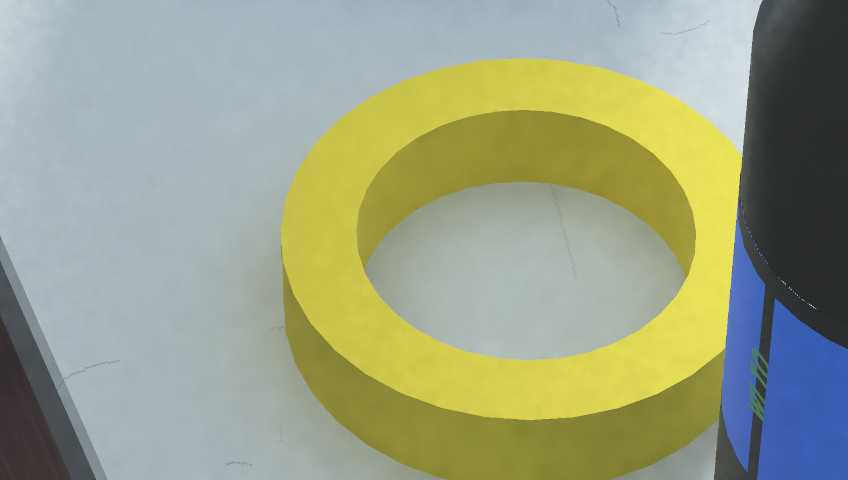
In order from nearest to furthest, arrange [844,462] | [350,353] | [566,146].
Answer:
1. [844,462]
2. [350,353]
3. [566,146]

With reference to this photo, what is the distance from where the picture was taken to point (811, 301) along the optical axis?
689 millimetres

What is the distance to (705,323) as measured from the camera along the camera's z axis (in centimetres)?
85.4

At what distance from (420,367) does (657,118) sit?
93mm

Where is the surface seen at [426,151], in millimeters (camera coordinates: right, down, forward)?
(1, -20, 898)

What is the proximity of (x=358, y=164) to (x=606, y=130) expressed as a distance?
58 millimetres

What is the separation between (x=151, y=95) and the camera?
3.069 feet

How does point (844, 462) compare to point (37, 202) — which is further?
point (37, 202)

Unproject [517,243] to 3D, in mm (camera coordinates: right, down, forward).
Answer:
(22, 1, 903)

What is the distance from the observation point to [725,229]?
0.873 m

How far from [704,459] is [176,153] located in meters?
0.152

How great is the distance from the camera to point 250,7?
3.136 feet

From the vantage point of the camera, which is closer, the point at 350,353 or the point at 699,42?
the point at 350,353

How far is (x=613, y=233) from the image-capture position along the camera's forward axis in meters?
0.905

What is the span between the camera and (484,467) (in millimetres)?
849

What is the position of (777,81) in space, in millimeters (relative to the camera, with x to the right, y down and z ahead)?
(61, -27, 671)

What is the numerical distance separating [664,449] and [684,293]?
1.36 inches

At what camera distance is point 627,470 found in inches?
33.69

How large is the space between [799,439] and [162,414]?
0.198 metres

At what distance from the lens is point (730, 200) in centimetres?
87.9

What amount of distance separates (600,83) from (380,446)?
0.348 feet

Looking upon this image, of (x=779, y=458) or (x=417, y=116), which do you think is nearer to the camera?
(x=779, y=458)

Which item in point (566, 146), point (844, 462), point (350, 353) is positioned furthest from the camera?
point (566, 146)
